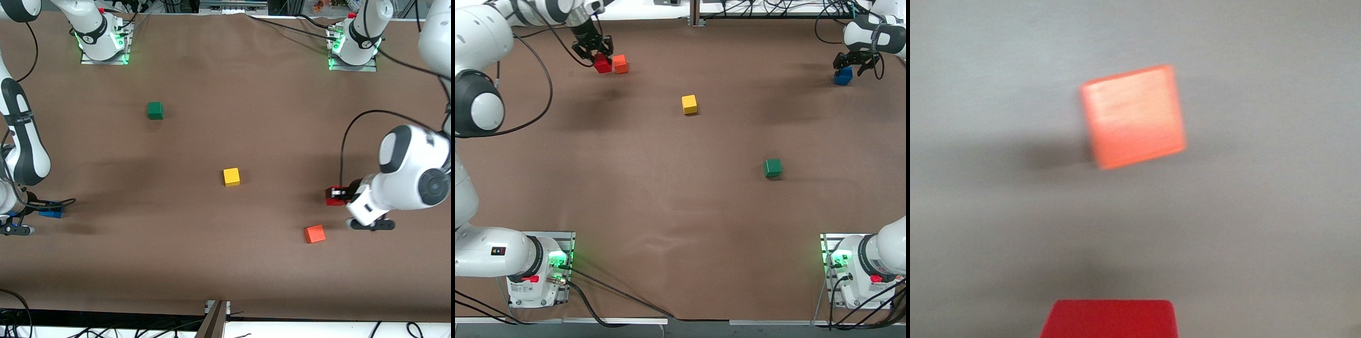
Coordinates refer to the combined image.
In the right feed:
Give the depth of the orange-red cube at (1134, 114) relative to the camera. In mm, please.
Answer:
231 millimeters
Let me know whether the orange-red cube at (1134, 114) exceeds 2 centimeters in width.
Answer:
yep
